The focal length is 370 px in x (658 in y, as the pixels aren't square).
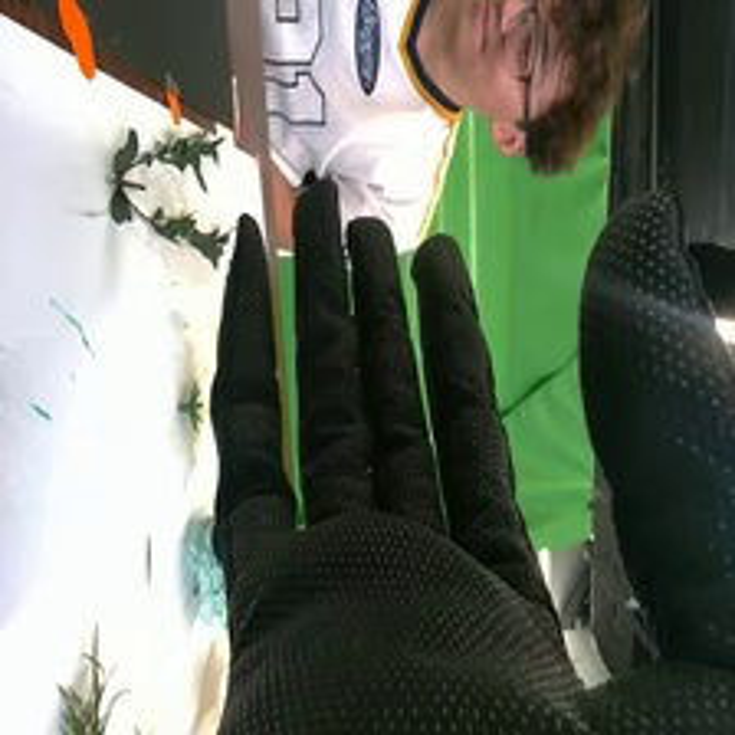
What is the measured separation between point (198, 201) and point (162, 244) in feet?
0.195

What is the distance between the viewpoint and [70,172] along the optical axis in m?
0.172

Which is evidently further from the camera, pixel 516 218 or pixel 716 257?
pixel 716 257

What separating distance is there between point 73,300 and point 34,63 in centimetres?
5.7

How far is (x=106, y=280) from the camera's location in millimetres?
191

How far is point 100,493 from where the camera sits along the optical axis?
0.591 feet

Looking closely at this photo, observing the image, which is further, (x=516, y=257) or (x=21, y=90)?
(x=516, y=257)

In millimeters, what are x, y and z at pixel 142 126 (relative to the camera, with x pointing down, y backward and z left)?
(-83, -227, 141)

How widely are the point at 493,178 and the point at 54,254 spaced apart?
66.56 inches

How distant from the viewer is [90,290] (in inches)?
7.08

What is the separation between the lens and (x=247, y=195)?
406 mm

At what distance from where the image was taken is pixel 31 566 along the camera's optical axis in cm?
14.4

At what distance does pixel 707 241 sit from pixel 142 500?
3460mm

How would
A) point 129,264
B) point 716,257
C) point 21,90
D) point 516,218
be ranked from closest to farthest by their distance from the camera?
1. point 21,90
2. point 129,264
3. point 516,218
4. point 716,257

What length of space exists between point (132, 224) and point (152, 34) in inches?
3.28

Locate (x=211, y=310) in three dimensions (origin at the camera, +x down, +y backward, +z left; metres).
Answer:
(-0.026, -0.309, 0.133)

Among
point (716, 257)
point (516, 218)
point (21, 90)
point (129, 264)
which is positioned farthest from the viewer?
point (716, 257)

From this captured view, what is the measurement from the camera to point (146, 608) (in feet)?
0.688

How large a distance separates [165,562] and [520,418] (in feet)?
5.485

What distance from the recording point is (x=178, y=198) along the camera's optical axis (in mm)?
265

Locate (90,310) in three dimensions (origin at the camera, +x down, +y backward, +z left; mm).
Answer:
(-15, -179, 137)

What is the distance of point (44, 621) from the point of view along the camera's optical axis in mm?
148

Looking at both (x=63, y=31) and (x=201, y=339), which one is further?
(x=201, y=339)
